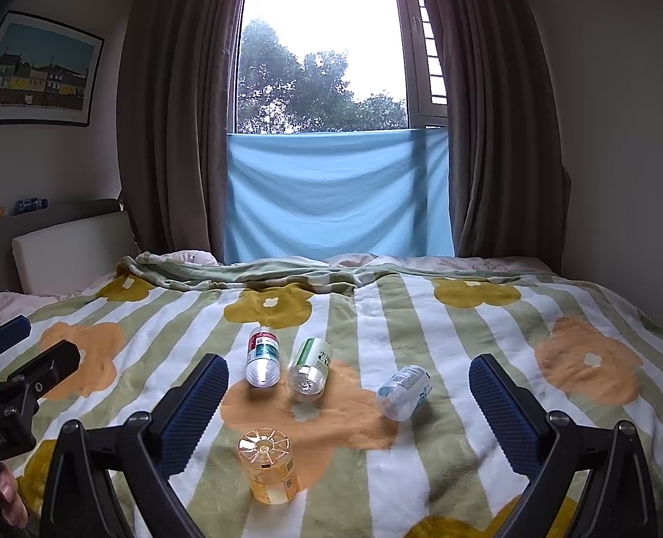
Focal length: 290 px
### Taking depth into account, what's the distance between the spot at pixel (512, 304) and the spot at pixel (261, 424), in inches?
23.8 inches

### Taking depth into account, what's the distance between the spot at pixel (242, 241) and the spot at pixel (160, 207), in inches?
17.2 inches

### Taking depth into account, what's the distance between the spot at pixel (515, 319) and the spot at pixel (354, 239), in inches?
34.3 inches

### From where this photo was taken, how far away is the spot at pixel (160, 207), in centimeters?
111.2 centimeters

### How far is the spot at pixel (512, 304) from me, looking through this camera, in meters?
0.591 meters

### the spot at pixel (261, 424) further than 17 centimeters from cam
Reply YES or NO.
YES

